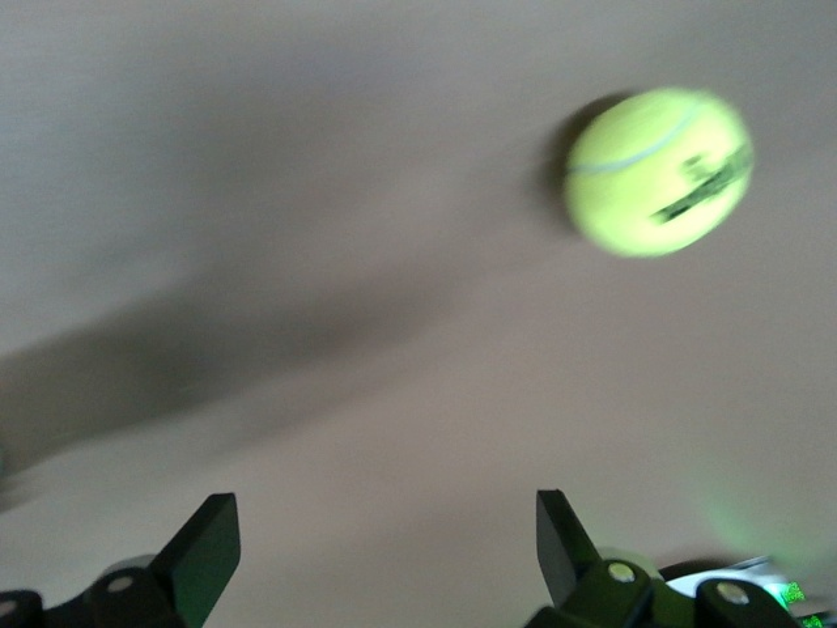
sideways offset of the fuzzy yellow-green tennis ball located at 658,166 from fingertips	right 0.10 meters
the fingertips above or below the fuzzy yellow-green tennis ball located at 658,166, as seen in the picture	below
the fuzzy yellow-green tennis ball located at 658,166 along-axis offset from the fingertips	0.04 meters
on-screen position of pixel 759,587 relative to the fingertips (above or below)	below
